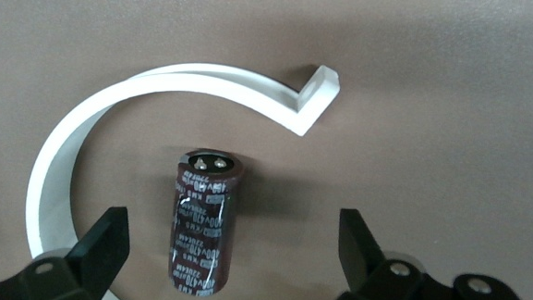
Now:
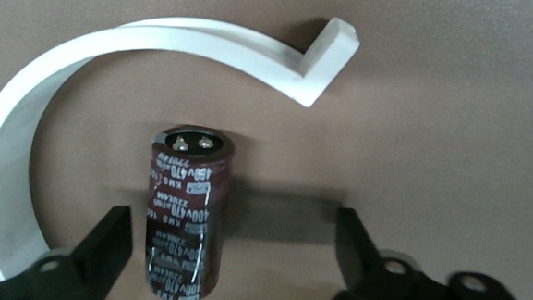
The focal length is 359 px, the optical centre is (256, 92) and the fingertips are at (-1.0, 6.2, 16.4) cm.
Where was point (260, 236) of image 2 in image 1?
[263, 241]
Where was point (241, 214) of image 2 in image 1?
[248, 222]
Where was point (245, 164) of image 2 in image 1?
[252, 180]
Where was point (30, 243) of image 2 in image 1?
[68, 244]
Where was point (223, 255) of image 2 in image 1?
[232, 256]
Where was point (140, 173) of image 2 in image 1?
[164, 187]
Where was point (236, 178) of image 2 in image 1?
[244, 191]
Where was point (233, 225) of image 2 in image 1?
[241, 232]
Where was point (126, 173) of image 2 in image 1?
[152, 188]
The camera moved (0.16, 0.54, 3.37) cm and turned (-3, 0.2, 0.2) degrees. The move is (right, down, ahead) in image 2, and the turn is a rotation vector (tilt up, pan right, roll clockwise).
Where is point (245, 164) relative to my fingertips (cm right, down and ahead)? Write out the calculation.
Match in image 1: (252, 180)
Lens distortion: small
Without the rotation = (252, 180) rotated by (3, -0.2, -0.2) degrees = (251, 160)
Shift in x = 251 - 245 = 6 px, too small to triangulate
Estimated depth: about 14.7 cm
Right of the camera = (x - centre x) * depth / focal length = (245 - 256) * 14.7 / 359 = -0.5 cm
Down from the camera = (y - centre y) * depth / focal length = (164 - 92) * 14.7 / 359 = 2.9 cm
From the fingertips = (right, down, depth) - fingertips = (-0.5, 2.9, 14.7) - (-1.0, 6.2, 16.4) = (0.5, -3.3, -1.7) cm
Between the fingers? no
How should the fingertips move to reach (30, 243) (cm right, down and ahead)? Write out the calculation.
Match in image 1: (68, 244)
Lens distortion: small
Without the rotation = (68, 244) rotated by (3, -0.2, -0.2) degrees = (71, 223)
Shift in x = 71 - 30 = 41 px
Pixels from centre = 71 - 256 = -185 px
Depth = (focal length * move right - pixels from centre * move ahead) / shift = (359 * 0.16 - (-185) * 3.37) / 41 = (57.44 - (-623.45)) / 41 = 680.89 / 41 = 16.6 cm
Right of the camera: about -10.6 cm
Down from the camera: about 7.0 cm
From the fingertips = (right, down, depth) - fingertips = (-10.6, 7.0, 16.6) - (-1.0, 6.2, 16.4) = (-9.6, 0.8, 0.2) cm
Between the fingers? no
